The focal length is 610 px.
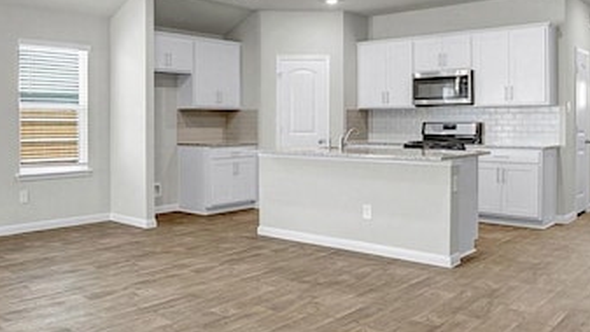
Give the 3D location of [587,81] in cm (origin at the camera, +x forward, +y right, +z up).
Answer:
(823, 357, 109)

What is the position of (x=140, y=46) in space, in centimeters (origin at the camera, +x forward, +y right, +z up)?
(632, -166, 129)

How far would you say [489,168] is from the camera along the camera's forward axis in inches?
292

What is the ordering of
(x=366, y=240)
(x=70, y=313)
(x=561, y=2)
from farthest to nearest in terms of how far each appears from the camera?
(x=561, y=2)
(x=366, y=240)
(x=70, y=313)

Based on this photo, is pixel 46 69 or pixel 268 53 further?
pixel 268 53

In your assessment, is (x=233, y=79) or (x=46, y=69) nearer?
(x=46, y=69)

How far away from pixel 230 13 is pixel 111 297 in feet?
15.4

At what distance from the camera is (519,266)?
535 centimetres

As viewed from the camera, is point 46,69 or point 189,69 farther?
point 189,69

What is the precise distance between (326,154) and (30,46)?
3.30 meters

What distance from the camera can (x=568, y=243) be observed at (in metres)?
6.38

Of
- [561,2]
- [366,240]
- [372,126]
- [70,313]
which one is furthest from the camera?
[372,126]

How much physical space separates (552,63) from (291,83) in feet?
9.74

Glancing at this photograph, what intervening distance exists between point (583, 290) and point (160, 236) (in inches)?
140

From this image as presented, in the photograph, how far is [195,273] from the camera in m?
4.70

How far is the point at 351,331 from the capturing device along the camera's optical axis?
3.61 metres

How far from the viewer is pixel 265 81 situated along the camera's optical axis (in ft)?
26.3

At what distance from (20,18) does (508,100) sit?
217 inches

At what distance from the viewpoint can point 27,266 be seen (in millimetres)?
4715

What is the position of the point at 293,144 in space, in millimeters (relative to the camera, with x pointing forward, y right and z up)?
(8105, -43, 295)

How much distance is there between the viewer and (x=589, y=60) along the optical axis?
27.0ft

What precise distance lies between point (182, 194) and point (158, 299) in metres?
3.79

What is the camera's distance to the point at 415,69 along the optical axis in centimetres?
797
